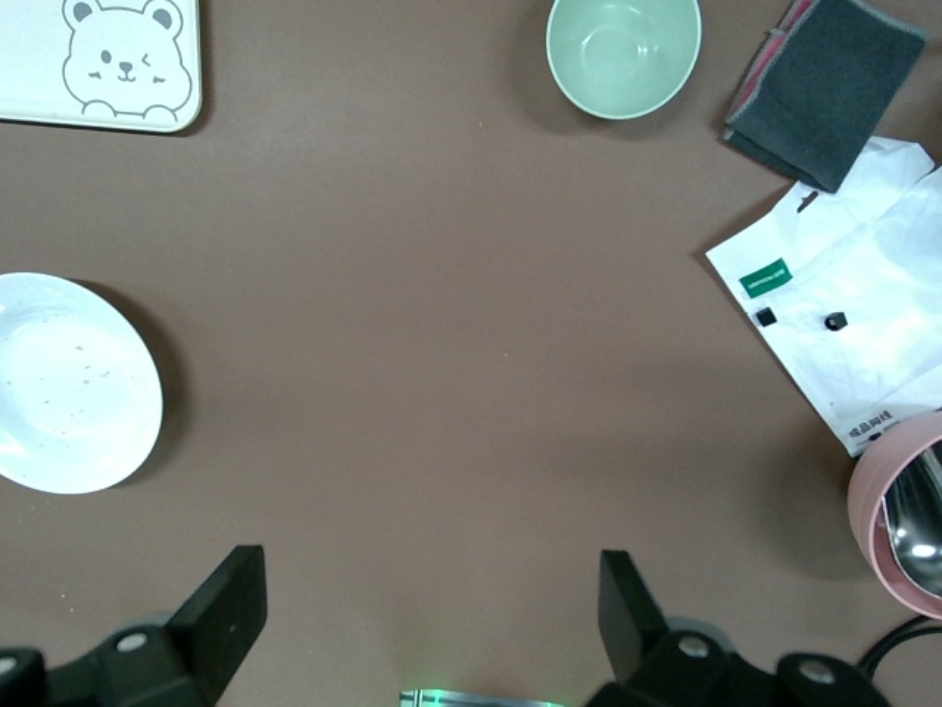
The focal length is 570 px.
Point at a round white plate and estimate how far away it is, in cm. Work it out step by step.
Position in the image: (80, 382)
Edge pixels: (80, 287), (80, 492)
Apparent size = 492 - 287 = 205 px
Actual size ~ 20.9 cm
Distance = focal length * actual size / apparent size = 570 * 20.9 / 205 = 58.1 cm
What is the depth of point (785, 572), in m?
0.609
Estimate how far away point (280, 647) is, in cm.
65.4
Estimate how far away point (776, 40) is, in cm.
47.5
